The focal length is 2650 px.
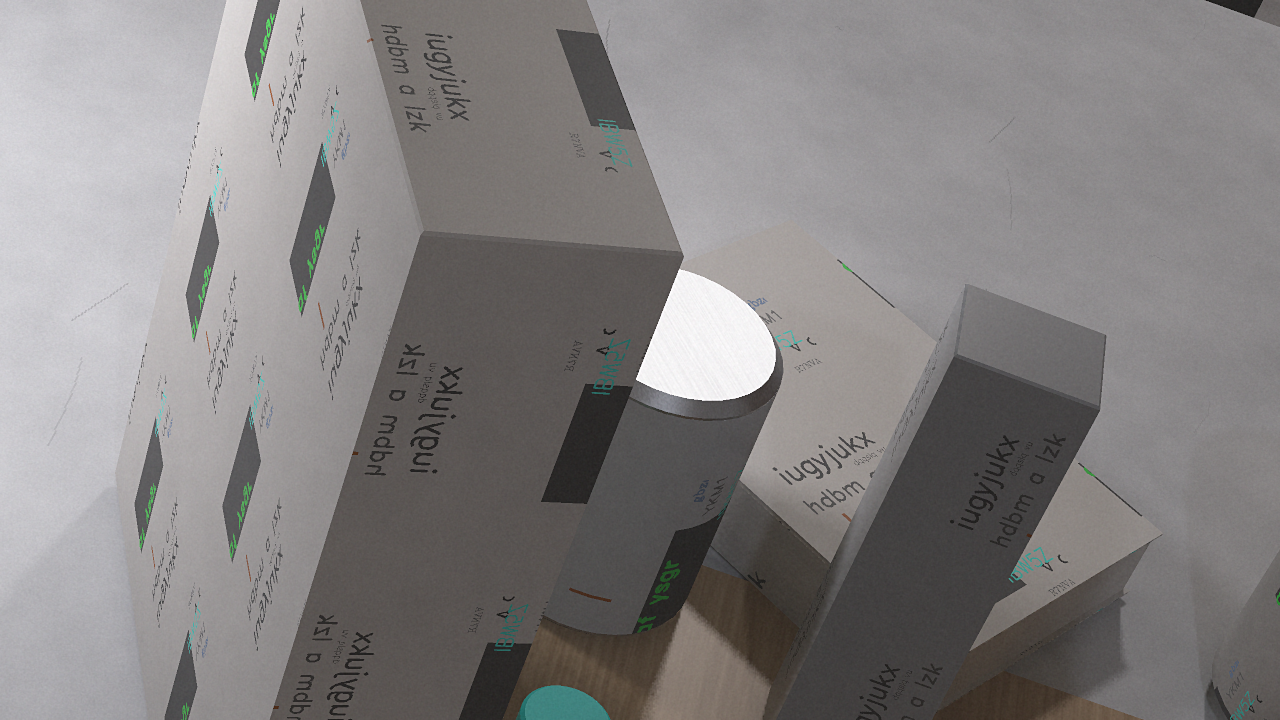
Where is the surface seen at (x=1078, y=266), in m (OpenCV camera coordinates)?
(0.193, -0.041, 1.167)

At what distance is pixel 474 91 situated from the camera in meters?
0.623

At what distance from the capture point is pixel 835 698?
0.851 m

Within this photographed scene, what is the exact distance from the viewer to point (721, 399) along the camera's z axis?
33.03 inches

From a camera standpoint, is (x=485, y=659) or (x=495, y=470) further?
(x=485, y=659)

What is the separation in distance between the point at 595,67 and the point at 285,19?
0.103 m

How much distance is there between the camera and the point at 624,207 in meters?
0.605

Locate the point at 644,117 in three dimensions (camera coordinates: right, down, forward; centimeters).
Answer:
(0.2, -10.6, 115.5)

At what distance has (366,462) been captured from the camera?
62.0 cm

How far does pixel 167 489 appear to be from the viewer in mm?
810

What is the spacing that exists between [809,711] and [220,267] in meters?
0.244

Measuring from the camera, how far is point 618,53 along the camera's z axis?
46.76 inches

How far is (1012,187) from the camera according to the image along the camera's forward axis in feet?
3.939

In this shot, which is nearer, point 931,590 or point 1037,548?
point 931,590

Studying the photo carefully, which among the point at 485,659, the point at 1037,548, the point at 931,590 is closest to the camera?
the point at 485,659

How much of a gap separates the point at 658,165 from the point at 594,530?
0.298 m

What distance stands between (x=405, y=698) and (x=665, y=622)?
0.783 ft

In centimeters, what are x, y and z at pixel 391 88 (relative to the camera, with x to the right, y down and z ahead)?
(-5.7, -6.3, 61.3)

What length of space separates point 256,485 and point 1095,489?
0.397 metres

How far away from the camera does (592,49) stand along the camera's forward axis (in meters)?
0.651

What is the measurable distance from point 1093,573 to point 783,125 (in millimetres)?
309

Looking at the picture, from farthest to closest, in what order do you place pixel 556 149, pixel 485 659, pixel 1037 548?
1. pixel 1037 548
2. pixel 485 659
3. pixel 556 149
